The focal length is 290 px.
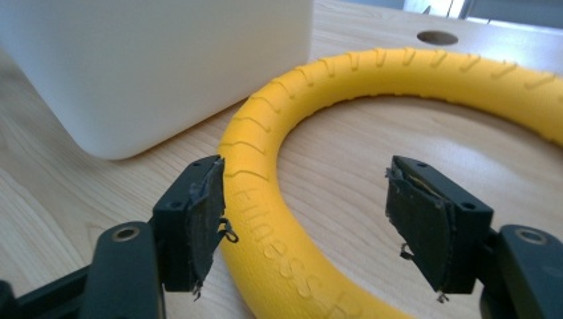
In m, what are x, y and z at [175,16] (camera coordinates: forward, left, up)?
(0.189, 0.069, 0.094)

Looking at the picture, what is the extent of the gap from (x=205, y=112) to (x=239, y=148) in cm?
8.2

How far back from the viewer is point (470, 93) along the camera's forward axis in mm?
251

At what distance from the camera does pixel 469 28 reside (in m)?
0.392

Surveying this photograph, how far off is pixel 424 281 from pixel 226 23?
0.703ft

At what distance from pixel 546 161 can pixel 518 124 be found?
0.147 feet

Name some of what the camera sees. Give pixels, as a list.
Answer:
- ring (399,73)

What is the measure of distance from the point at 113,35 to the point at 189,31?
0.160 feet

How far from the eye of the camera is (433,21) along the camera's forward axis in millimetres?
415

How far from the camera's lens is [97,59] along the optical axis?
0.173 meters

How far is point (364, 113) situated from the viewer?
265 millimetres

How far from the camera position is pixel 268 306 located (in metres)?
0.125

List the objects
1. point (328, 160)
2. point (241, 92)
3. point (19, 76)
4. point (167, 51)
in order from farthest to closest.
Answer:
point (19, 76)
point (241, 92)
point (328, 160)
point (167, 51)

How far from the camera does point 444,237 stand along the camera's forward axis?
0.071 m

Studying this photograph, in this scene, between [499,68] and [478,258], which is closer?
[478,258]

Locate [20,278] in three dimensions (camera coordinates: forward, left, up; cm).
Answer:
(16.6, 15.1, -6.9)

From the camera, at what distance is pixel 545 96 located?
21.8 centimetres

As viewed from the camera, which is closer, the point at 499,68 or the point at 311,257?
the point at 311,257
